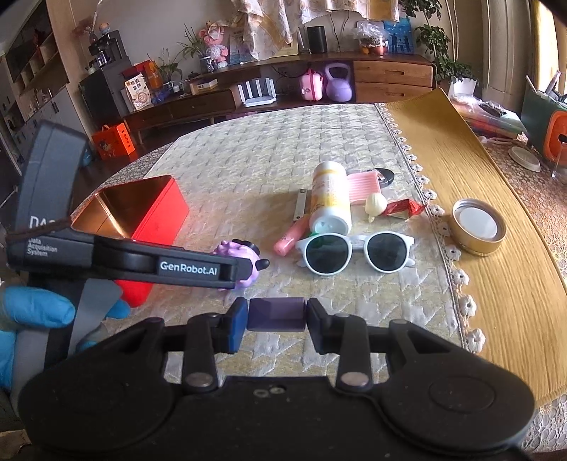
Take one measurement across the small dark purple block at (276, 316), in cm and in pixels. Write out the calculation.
Actual size: about 1.8 cm
Opposite edges: (276, 297), (276, 332)
Size in the image = 332 - 297 = 35 px
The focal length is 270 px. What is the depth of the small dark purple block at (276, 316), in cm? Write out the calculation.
Depth = focal length * actual size / size in the image = 270 * 1.8 / 35 = 13.9 cm
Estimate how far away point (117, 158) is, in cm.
207.6
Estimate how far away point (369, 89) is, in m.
1.352
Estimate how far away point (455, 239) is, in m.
0.251
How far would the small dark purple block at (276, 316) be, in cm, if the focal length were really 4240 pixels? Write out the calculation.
Depth = focal length * actual size / size in the image = 4240 * 1.8 / 35 = 218.1 cm
